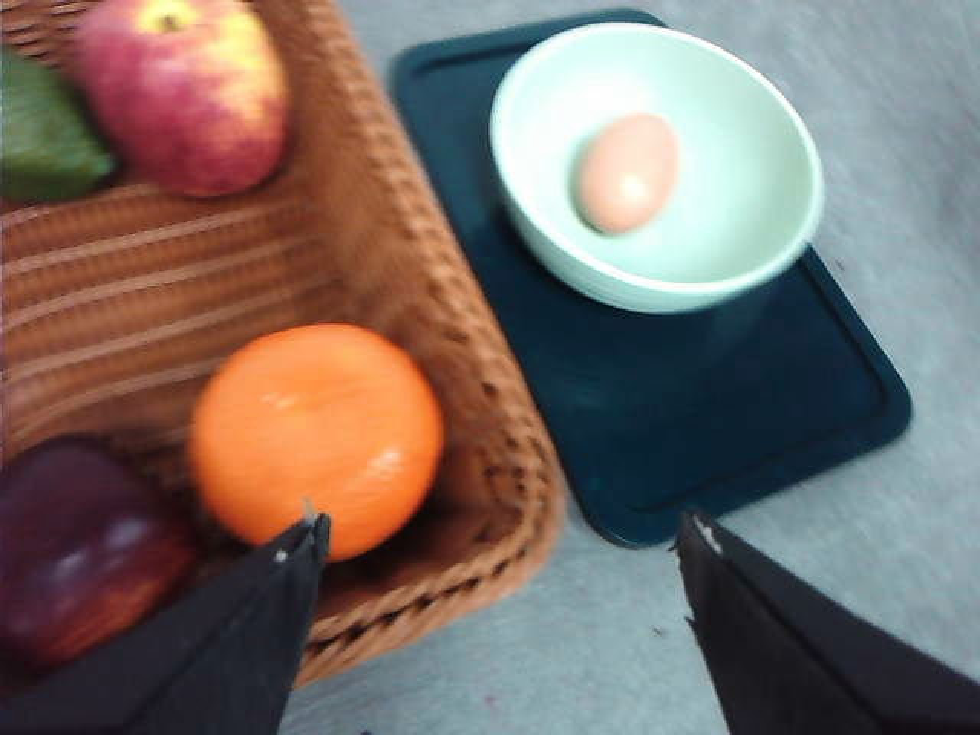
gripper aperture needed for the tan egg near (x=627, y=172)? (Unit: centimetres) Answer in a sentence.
The width of the tan egg near (x=627, y=172) is 6.1 centimetres.
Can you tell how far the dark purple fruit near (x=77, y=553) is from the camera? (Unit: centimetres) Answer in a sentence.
The depth at the dark purple fruit near (x=77, y=553) is 18.4 centimetres.
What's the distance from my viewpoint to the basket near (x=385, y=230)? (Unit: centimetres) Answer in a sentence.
The camera is separated from the basket near (x=385, y=230) by 26.4 centimetres.
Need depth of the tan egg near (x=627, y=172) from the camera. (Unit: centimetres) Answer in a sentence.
Measured from the camera, the tan egg near (x=627, y=172) is 31.8 centimetres away.
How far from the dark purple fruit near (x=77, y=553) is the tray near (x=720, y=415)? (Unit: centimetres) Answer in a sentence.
distance from the tray near (x=720, y=415) to the dark purple fruit near (x=77, y=553) is roughly 24.0 centimetres
